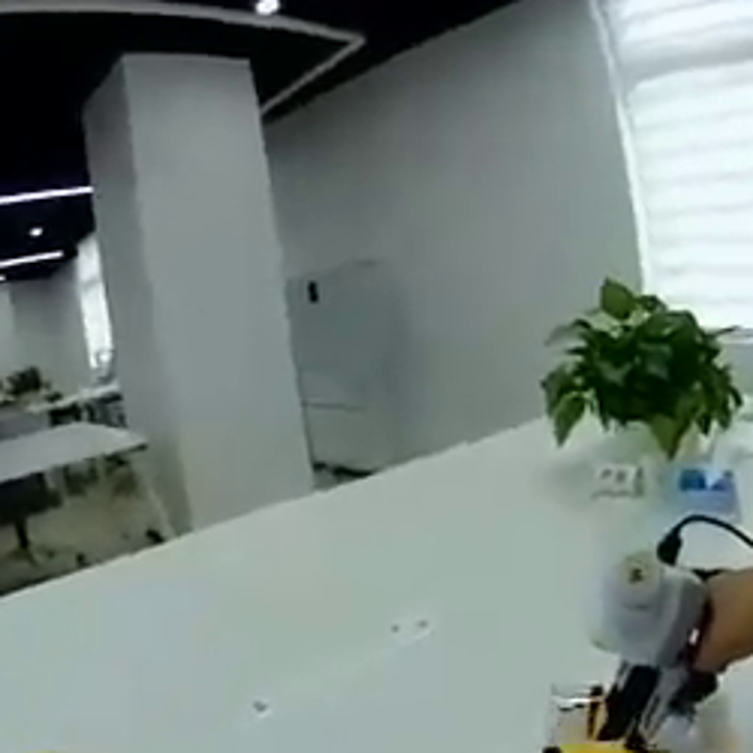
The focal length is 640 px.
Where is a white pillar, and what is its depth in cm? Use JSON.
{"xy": [173, 128], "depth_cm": 254.5}
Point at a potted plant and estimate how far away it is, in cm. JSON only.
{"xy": [643, 362], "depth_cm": 93.5}
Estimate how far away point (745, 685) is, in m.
0.47
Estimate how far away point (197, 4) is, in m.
2.23
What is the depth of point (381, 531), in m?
1.05
